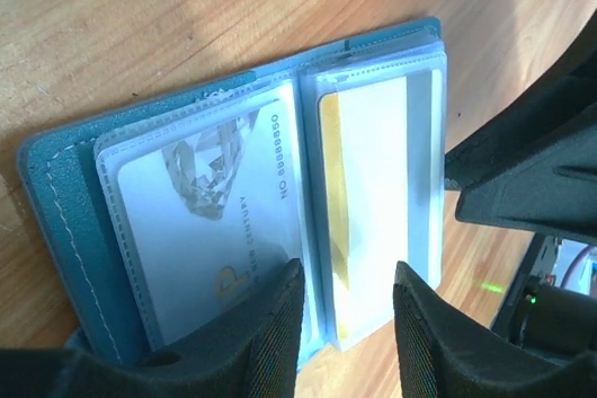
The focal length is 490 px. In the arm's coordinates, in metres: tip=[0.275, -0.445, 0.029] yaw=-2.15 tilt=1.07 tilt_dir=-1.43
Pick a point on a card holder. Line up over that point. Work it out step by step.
Card holder: at (63, 155)
Spot straight below the gripper: (307, 255)
Error right in the image ≈ -0.071 m
Error up in the image ≈ 0.042 m
Image right, in the arm's axes = (cos(yaw), sin(yaw)) = (cos(-2.15), sin(-2.15)) = (-0.547, -0.837)
Image up, in the arm's axes = (-sin(yaw), cos(yaw)) = (0.837, -0.547)
Move = error right · image right + error up · image up = -0.071 · (-0.547, -0.837) + 0.042 · (0.837, -0.547) = (0.074, 0.036) m
Target = tip + move = (0.275, -0.445) + (0.074, 0.036) = (0.349, -0.409) m
Distance to move = √(0.074² + 0.036²) = 0.082 m
Lined up before moving (within 0.02 m)? 0.082 ≥ 0.02, so no
